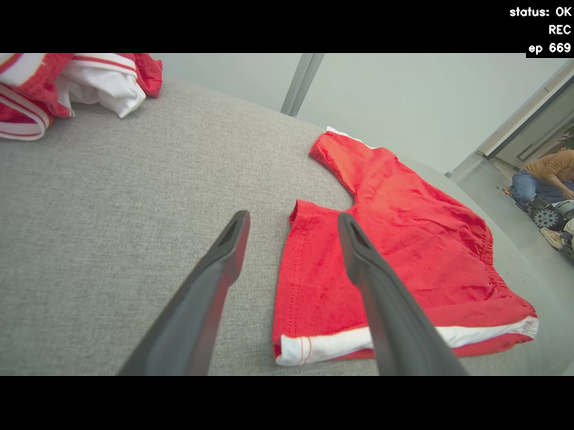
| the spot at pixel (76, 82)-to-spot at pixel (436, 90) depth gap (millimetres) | 584 |
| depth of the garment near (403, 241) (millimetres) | 236 |
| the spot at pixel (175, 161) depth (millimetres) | 198 |
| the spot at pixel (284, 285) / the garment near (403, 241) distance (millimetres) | 151 |
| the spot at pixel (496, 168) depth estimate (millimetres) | 3356 |
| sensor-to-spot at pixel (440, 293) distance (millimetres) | 223 |
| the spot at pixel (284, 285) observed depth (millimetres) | 159 |
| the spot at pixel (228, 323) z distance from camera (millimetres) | 136 |
